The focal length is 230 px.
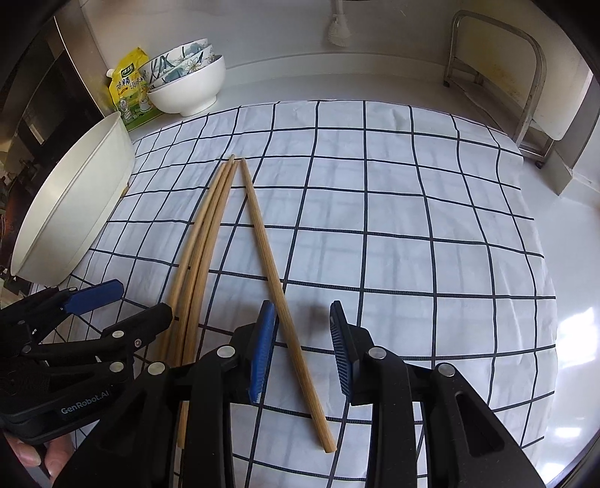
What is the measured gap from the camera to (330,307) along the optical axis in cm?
12.1

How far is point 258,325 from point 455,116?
0.261 metres

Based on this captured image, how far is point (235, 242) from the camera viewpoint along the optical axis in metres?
0.162

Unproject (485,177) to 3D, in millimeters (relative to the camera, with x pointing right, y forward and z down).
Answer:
(177, 160, -76)

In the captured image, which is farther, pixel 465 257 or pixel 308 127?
pixel 308 127

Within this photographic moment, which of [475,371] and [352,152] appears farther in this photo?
[352,152]

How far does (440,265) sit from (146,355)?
8.50 inches

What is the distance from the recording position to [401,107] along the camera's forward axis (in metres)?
0.177

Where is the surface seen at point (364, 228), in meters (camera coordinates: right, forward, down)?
(0.043, 0.153, -0.019)

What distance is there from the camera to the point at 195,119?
0.242 metres

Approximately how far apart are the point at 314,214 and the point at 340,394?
119mm

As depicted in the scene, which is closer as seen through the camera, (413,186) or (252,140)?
(413,186)

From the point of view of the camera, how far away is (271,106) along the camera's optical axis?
211 mm

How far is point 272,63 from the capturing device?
294mm

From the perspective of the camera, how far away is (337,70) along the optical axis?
11.78 inches

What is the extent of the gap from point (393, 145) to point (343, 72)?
242mm

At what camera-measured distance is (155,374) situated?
0.060m

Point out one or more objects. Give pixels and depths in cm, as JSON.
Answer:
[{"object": "single chopstick", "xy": [278, 285], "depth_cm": 14.1}, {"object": "checked cloth", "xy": [413, 233], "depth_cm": 14.6}]
